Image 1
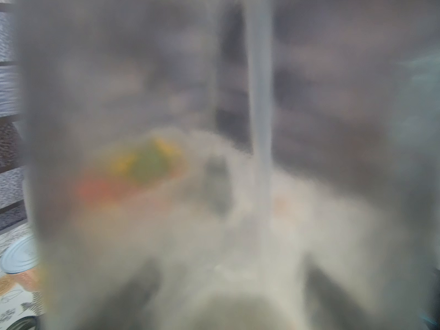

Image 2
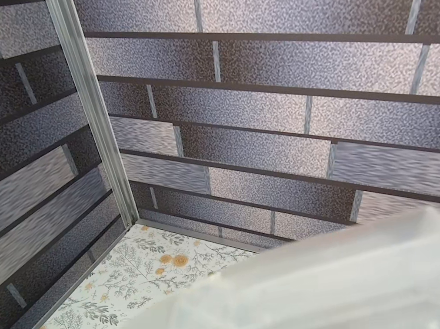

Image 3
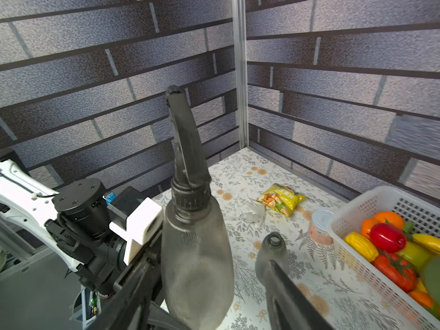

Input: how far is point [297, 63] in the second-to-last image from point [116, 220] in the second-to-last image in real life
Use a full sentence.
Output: A straight line from point [116, 220] in the second-to-last image to point [297, 63] in the second-to-last image would be 25.9 in long.
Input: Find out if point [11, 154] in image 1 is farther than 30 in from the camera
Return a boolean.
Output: false
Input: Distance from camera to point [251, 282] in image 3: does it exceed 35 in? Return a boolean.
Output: false
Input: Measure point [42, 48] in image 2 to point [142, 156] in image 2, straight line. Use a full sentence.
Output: The estimated distance from point [142, 156] in image 2 to point [42, 48] in image 2 is 11.6 in.
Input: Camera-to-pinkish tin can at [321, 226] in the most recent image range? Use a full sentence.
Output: Relative to the camera, the pinkish tin can at [321, 226] in the most recent image sits at a depth of 21.3 in.
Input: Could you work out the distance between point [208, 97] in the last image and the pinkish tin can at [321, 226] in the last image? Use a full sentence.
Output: The segment joining point [208, 97] in the last image and the pinkish tin can at [321, 226] in the last image has a length of 24.2 in.
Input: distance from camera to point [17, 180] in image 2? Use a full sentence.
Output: As far as I can tell, point [17, 180] in image 2 is 24.0 in from the camera.
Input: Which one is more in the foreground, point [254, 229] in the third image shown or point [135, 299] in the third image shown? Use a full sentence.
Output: Depth-wise, of point [254, 229] in the third image shown and point [135, 299] in the third image shown, the nearer is point [135, 299] in the third image shown.
